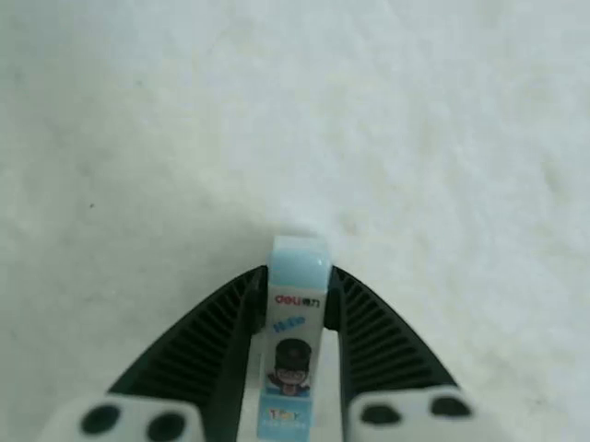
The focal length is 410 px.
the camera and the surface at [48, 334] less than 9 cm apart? No
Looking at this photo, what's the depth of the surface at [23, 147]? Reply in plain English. Estimated at 14.5 cm.
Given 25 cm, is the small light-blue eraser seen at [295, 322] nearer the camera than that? Yes
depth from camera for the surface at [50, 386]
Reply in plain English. Around 17.2 cm.
